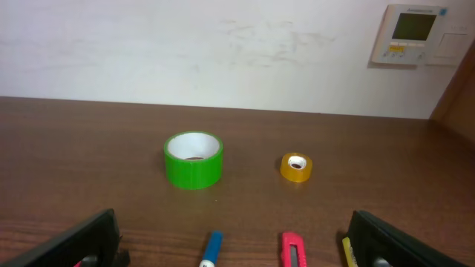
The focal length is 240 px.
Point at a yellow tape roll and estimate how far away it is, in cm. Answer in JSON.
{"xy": [295, 165], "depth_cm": 41.6}
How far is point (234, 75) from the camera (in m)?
0.598
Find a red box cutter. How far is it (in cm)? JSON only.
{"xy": [294, 255], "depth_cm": 26.3}
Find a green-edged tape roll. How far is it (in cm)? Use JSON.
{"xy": [191, 147], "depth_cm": 41.6}
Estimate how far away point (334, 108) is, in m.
0.640
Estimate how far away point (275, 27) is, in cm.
54.5
